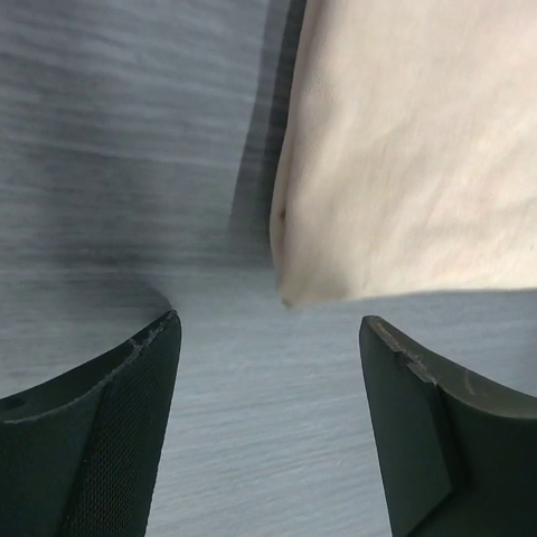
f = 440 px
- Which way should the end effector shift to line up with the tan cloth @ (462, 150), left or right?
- right
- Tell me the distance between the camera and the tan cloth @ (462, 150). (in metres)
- 0.159 m
